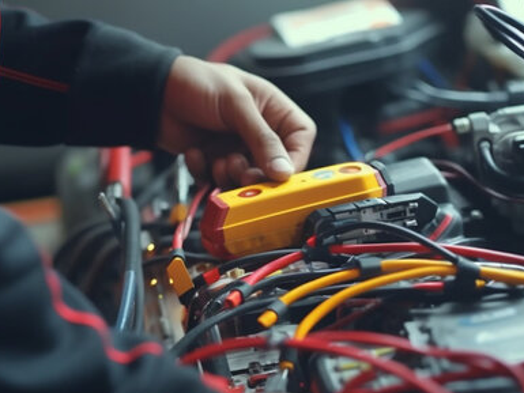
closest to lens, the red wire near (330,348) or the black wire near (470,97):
The red wire
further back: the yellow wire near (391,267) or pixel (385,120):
Pixel (385,120)
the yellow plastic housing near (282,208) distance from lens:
1058 mm
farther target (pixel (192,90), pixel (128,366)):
Pixel (192,90)
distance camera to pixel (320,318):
963 mm
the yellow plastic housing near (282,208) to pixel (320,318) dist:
132 mm
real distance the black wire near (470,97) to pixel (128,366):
737 mm
